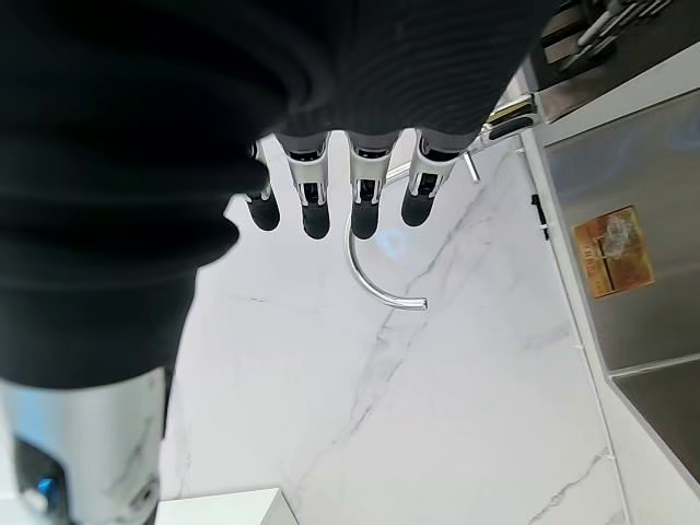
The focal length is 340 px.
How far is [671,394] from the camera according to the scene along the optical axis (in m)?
0.46

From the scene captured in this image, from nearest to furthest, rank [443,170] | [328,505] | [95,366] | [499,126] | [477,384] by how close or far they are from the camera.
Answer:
1. [95,366]
2. [443,170]
3. [499,126]
4. [477,384]
5. [328,505]

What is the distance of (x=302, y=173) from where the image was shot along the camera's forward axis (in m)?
0.15

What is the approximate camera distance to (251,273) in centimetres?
75.4

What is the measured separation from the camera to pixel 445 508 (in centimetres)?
77.7

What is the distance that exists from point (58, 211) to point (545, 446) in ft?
2.79

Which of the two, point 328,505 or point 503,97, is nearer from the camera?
point 503,97

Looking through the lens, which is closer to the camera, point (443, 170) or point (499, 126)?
point (443, 170)

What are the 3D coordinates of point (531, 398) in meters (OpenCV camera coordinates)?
(0.380, 0.230, 0.671)

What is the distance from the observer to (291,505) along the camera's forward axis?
89.5cm

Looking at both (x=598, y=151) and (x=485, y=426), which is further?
(x=485, y=426)

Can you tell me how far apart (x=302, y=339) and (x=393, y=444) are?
308 mm

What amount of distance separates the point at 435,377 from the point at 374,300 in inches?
7.98

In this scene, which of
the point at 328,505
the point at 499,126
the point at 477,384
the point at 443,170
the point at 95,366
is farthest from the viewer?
the point at 328,505

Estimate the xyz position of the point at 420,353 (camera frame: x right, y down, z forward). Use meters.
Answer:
(0.177, 0.152, 0.705)

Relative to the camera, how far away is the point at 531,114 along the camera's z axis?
42.7 cm

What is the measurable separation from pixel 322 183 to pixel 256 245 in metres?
0.59

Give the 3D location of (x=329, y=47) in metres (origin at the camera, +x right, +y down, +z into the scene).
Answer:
(-0.001, -0.040, 0.060)

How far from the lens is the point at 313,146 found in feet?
0.40

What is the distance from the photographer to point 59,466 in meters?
0.06

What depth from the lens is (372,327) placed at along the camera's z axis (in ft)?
2.35

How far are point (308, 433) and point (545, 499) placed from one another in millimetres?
509

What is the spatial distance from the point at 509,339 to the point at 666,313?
22.8cm
